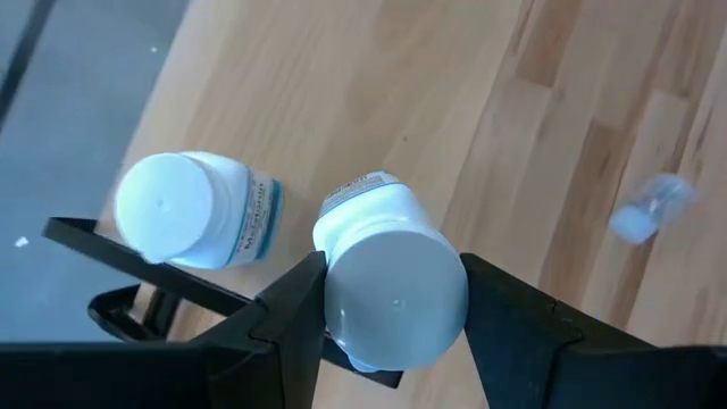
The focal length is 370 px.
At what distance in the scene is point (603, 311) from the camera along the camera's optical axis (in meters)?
0.34

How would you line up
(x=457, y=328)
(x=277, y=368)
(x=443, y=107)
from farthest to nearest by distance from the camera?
1. (x=443, y=107)
2. (x=457, y=328)
3. (x=277, y=368)

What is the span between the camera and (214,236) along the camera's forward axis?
141 mm

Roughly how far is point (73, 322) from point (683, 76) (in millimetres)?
1708

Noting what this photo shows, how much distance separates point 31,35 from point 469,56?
5.961 ft

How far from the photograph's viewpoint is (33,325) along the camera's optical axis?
1.29m

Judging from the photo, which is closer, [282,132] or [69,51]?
[282,132]

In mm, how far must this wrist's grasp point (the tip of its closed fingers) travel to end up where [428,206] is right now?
108

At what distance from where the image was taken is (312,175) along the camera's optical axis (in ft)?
0.72

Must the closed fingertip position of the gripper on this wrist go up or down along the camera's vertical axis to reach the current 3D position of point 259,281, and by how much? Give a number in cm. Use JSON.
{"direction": "down", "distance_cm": 2.4}

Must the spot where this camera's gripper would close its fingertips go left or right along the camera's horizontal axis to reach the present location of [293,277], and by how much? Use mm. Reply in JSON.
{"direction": "left", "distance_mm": 27}

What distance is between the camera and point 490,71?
0.21m

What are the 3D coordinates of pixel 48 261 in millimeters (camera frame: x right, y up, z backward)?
(-1131, -193, -1297)

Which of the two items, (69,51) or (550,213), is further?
(69,51)

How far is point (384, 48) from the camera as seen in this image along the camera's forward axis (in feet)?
0.73

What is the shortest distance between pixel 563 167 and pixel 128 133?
1417 mm

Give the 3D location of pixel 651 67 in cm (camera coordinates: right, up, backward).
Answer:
(27.6, 13.5, -35.1)

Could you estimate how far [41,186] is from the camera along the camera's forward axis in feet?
4.31

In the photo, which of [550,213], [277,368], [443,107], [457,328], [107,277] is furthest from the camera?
[107,277]

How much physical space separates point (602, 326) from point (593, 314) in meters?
0.33

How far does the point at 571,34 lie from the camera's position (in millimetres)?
360

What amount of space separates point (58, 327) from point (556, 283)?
161.1 cm

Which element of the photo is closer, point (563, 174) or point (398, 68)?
point (398, 68)

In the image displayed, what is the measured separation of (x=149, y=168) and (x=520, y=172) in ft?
1.04

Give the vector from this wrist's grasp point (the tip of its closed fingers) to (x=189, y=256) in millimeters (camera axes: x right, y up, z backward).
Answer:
(-78, 0, -31)

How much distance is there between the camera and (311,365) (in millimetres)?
82

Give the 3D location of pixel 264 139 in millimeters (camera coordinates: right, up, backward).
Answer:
(-62, 42, -223)
